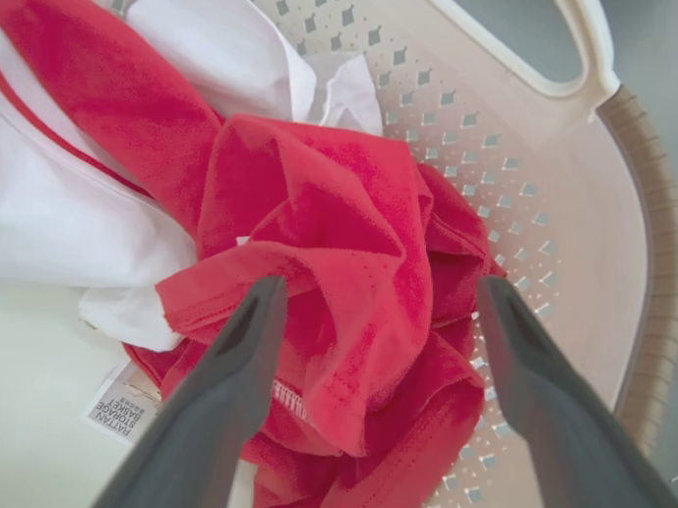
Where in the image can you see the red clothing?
[334, 217]

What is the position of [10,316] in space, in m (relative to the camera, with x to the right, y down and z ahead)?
(-0.145, 0.028, 0.228)

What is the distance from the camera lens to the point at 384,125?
19.1 centimetres

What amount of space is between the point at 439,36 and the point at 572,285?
0.308 feet

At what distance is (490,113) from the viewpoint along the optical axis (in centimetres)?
16.0

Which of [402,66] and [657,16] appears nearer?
[402,66]

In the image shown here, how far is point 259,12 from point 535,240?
5.11 inches

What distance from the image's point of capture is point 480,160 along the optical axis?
0.174 meters

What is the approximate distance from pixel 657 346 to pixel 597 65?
7.9 centimetres

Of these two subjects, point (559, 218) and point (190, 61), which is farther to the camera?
point (190, 61)

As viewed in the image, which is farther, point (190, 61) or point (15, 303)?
point (15, 303)

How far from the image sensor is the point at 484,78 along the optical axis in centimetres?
15.3

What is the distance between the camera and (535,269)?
17.0 cm

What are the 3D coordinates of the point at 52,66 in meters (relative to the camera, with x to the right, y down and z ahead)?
(-0.094, -0.062, 0.164)

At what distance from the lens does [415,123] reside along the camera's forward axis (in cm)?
18.2

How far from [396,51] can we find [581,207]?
0.082 metres

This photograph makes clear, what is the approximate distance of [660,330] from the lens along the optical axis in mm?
124

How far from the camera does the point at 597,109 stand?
13.2cm
